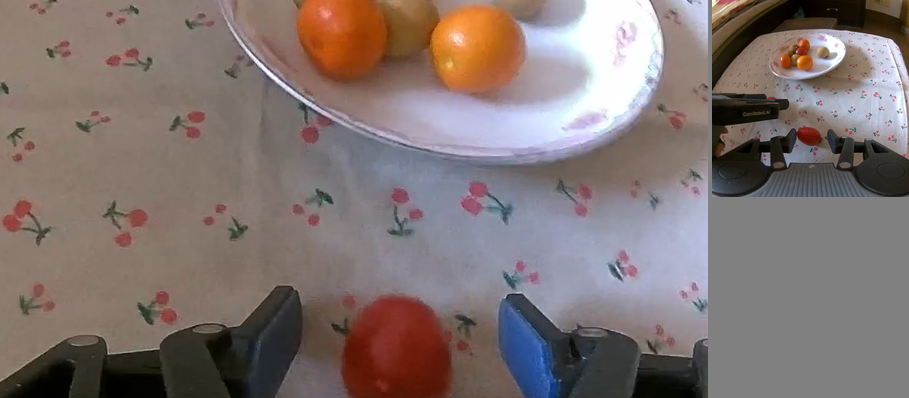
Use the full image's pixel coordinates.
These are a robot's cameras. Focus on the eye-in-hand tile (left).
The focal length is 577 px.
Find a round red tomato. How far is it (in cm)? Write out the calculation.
Location: (397, 368)
Edge pixels: (341, 357), (451, 357)
Size in the image = 451 − 341 = 110 px
True size ≈ 2.9 cm
Depth = focal length × true size / size in the image = 577 × 2.9 / 110 = 15.2 cm
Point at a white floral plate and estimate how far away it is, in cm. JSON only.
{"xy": [621, 84], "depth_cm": 21.5}
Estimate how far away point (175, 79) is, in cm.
20.6
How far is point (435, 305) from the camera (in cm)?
18.1
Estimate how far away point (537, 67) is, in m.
0.24
